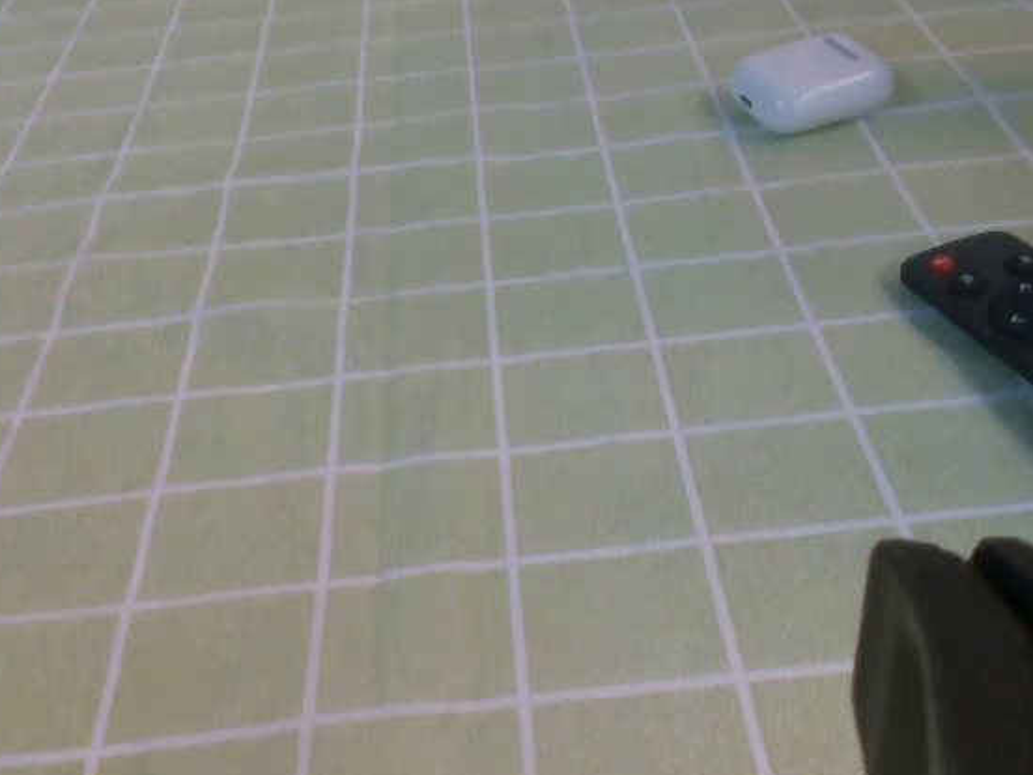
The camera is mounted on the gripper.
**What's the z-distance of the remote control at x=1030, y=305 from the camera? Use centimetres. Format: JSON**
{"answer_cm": 31.8}

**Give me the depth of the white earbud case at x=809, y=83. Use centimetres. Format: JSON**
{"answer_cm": 41.7}

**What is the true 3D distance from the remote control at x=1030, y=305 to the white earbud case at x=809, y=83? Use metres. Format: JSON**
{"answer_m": 0.138}

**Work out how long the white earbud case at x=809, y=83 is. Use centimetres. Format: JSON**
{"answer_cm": 5.6}

